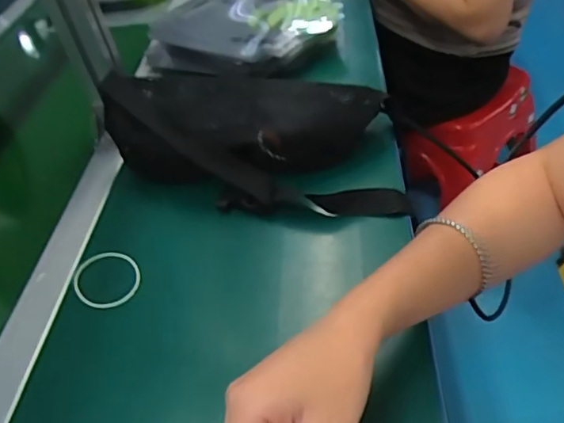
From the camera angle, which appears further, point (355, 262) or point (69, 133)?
point (69, 133)

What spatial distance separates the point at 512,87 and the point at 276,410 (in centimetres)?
97.9

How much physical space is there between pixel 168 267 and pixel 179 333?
67 millimetres

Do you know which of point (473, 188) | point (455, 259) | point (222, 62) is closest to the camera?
point (455, 259)

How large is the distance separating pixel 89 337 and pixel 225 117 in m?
0.231

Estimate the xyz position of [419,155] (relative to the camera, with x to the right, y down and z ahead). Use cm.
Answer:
(27.8, -11.3, 105.5)

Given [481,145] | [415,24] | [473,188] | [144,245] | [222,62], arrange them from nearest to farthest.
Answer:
[473,188] < [144,245] < [222,62] < [415,24] < [481,145]

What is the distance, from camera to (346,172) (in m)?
0.523

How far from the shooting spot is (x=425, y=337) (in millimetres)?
376

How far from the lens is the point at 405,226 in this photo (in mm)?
449

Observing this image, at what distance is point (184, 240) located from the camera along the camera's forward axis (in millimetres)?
470

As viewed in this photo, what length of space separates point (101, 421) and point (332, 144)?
310 mm

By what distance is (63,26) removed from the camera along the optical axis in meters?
0.520

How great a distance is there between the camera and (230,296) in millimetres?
419

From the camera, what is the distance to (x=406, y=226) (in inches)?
17.63

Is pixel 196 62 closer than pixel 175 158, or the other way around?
pixel 175 158

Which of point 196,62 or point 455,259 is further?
point 196,62

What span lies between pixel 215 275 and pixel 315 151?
158 millimetres

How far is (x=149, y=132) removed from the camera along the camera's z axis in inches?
19.56

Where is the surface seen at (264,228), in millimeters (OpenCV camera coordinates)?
(-15, 15, 475)

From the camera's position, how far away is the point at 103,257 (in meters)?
0.467

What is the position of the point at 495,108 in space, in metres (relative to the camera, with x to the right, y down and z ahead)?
(0.409, -0.196, 0.988)

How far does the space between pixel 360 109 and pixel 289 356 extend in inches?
12.45
